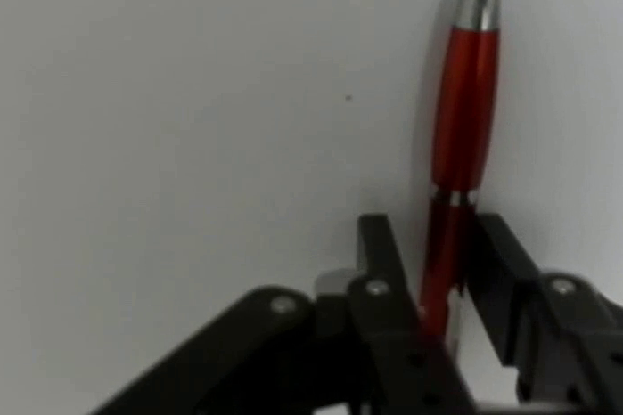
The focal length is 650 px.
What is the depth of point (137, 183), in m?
0.178
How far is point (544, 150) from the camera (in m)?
0.159
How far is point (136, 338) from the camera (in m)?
0.205
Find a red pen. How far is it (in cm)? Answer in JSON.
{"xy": [466, 105], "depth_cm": 14.8}
